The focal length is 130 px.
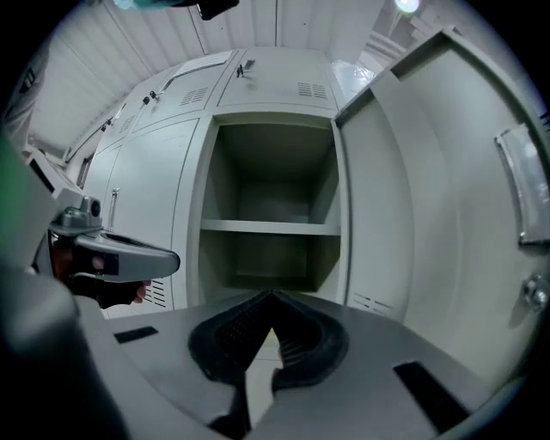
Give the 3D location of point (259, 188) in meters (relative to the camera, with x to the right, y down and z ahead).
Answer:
(-0.062, -0.138, 0.523)

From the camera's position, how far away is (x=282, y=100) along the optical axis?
0.705ft

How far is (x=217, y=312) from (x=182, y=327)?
21 millimetres

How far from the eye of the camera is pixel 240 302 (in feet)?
0.248

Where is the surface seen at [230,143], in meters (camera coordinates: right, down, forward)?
(-0.122, -0.216, 0.317)

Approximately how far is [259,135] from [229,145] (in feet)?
0.311

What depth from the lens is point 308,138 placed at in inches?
11.72

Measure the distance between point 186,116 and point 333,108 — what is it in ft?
1.096

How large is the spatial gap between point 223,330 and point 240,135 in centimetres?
37.0

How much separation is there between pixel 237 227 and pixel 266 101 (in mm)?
269

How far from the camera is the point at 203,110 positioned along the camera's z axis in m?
0.213

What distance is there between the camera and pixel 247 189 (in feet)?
1.710

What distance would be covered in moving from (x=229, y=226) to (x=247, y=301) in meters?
0.178

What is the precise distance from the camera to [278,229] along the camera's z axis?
9.51 inches

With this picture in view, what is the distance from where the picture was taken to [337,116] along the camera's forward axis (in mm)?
226

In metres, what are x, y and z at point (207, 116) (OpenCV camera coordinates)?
(-0.144, -0.226, 0.214)

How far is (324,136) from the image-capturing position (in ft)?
0.923

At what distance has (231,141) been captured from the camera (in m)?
0.308
